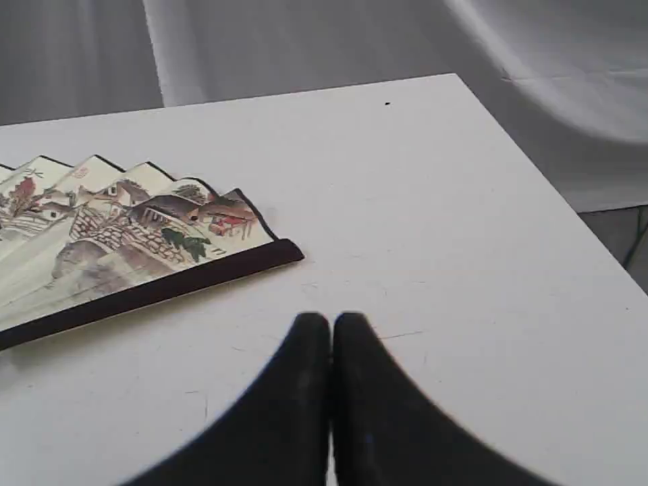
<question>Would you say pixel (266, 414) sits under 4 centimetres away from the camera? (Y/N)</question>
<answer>N</answer>
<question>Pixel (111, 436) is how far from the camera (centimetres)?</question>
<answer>33.3 centimetres</answer>
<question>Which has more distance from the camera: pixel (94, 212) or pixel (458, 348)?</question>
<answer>pixel (94, 212)</answer>
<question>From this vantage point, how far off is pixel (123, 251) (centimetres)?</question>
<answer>44.2 centimetres</answer>
